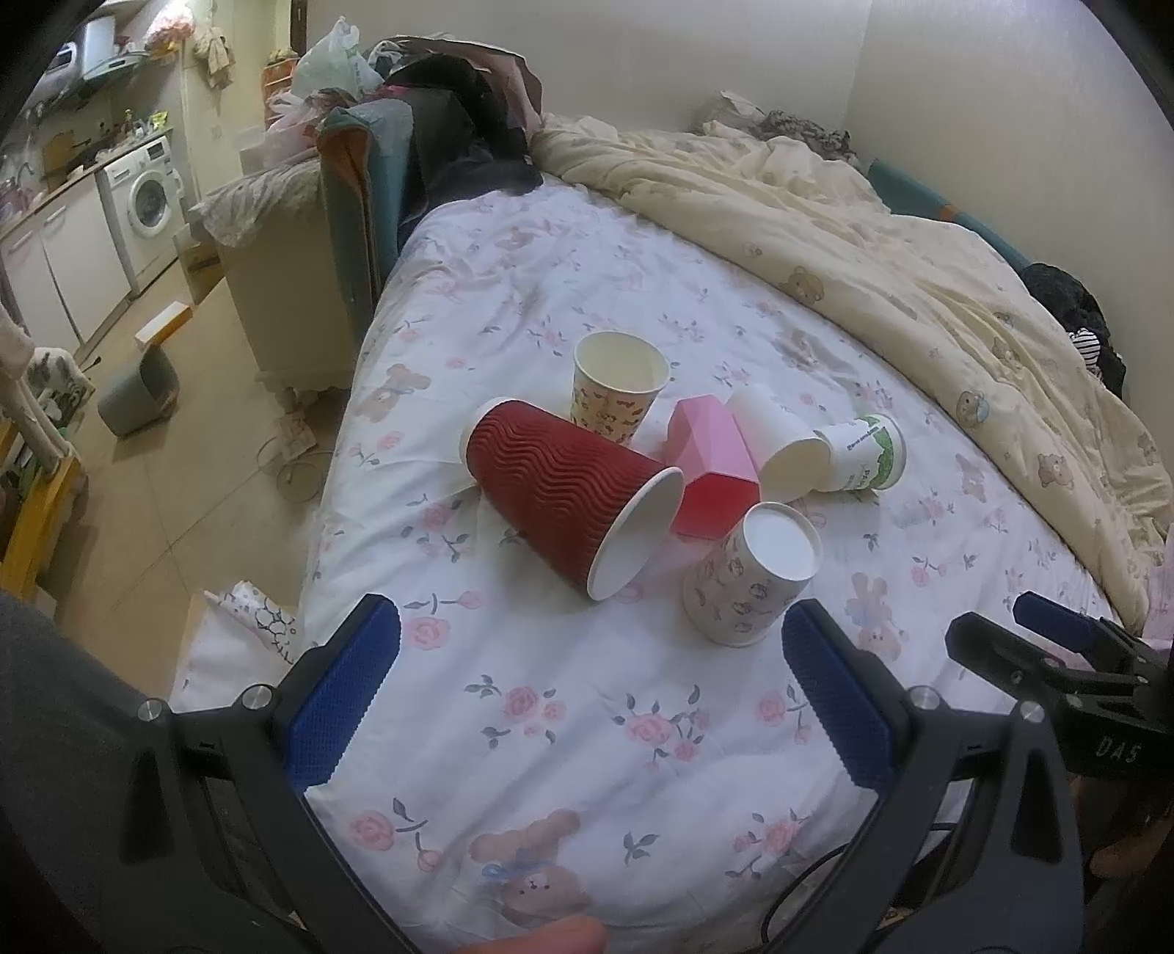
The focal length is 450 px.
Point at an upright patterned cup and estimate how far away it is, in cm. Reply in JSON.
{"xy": [617, 386], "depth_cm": 29.3}
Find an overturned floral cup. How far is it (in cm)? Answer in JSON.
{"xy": [749, 577], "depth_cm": 22.1}
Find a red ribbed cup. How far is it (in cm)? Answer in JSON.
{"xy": [569, 489], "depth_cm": 22.9}
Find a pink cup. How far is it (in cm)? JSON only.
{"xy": [712, 467], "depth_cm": 26.7}
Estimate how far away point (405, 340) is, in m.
0.368
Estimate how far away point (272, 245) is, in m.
0.556
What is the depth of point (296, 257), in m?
0.586
